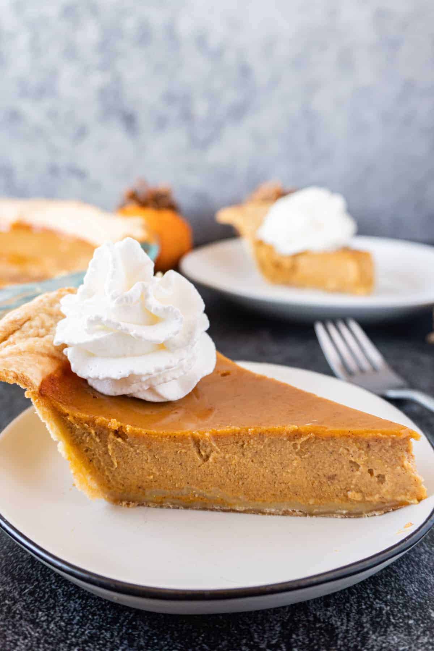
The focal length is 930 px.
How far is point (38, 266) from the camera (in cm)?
42.3
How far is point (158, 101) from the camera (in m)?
0.551
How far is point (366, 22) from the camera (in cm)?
53.0
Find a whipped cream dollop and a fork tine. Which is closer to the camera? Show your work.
Whipped cream dollop: pixel (136, 327), depth ≈ 28.7 cm
Fork tine: pixel (330, 351), depth ≈ 36.9 cm
Compare the depths: 28.7 < 36.9
Closer: whipped cream dollop
